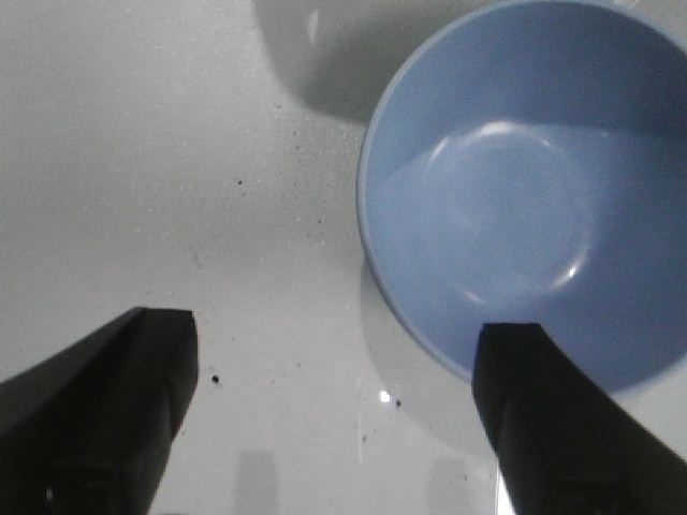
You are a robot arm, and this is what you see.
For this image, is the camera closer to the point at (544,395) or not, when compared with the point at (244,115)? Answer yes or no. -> Yes.
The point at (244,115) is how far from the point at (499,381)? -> Approximately 6.8 inches.
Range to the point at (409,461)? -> Approximately 8.7 inches.
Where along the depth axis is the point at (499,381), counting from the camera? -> Approximately 3.7 inches.
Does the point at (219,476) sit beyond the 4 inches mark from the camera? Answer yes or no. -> Yes.
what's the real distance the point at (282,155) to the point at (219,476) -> Approximately 5.4 inches.
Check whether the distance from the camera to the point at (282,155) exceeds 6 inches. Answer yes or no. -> Yes.
